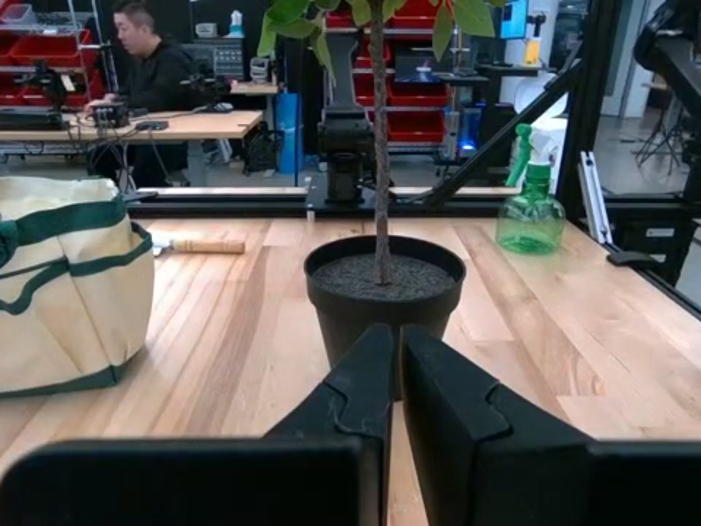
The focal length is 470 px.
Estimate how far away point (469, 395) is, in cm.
7.0
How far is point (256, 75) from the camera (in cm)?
445.8
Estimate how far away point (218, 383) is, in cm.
38.1
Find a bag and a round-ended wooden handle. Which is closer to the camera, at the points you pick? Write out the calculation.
Bag: pixel (18, 253), depth: about 31.5 cm
Round-ended wooden handle: pixel (186, 246), depth: about 62.7 cm
Comparison: 31.5 < 62.7
Closer to the camera: bag
